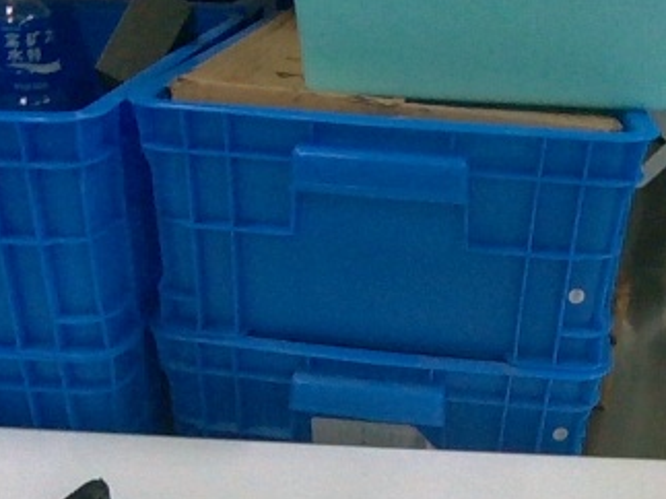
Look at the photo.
> How far is the surface at (473, 275) away from the surface at (524, 120)? No need to be exact.
103 mm
> How far is the surface at (576, 244) away from the surface at (431, 295)? No need to be exact.
96 mm
> How far is the surface at (163, 198) away from the surface at (458, 93)? No need to be exact.
200 mm
> How far is the surface at (458, 93) from me, looking through this camera? No need to be exact.
543 mm
